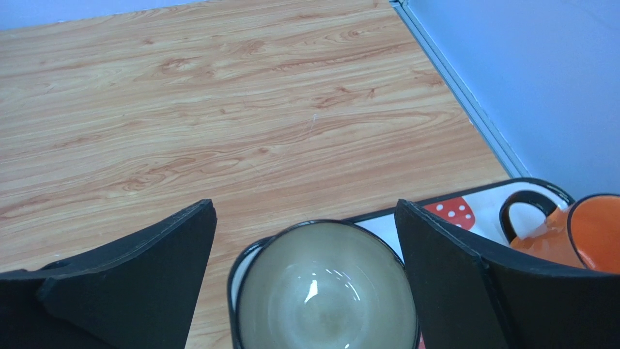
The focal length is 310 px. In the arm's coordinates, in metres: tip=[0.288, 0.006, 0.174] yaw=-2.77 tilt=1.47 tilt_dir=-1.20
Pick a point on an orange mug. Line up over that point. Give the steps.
Orange mug: at (589, 232)
Where the gripper would land: (309, 283)
Offset right in the picture ≈ 0.223 m
Offset up in the picture ≈ 0.029 m
Picture right, in the arm's axes = (cos(yaw), sin(yaw)) = (cos(-2.77), sin(-2.77)) = (-0.932, -0.363)
Picture up, in the arm's axes = (-sin(yaw), cos(yaw)) = (0.363, -0.932)
Move = offset right × picture right + offset up × picture up = 0.223 × (-0.932, -0.363) + 0.029 × (0.363, -0.932) = (-0.197, -0.108) m
Target = tip + move = (0.288, 0.006) + (-0.197, -0.108) = (0.091, -0.102) m
Length of the move = √((-0.197)² + (-0.108)²) = 0.225 m
Already lined up (within 0.02 m)? 0.225 ≥ 0.02, so no
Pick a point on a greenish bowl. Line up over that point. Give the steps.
Greenish bowl: at (328, 288)
Where the gripper would land: (309, 283)
Offset right in the picture ≈ 0.016 m
Offset up in the picture ≈ -0.003 m
Picture right, in the arm's axes = (cos(yaw), sin(yaw)) = (cos(-2.77), sin(-2.77)) = (-0.932, -0.363)
Picture up, in the arm's axes = (-sin(yaw), cos(yaw)) = (0.363, -0.932)
Move = offset right × picture right + offset up × picture up = 0.016 × (-0.932, -0.363) + (-0.003) × (0.363, -0.932) = (-0.016, -0.003) m
Target = tip + move = (0.288, 0.006) + (-0.016, -0.003) = (0.272, 0.003) m
Length of the move = √((-0.016)² + (-0.003)²) = 0.016 m
Already lined up (within 0.02 m)? 0.016 < 0.02, so yes
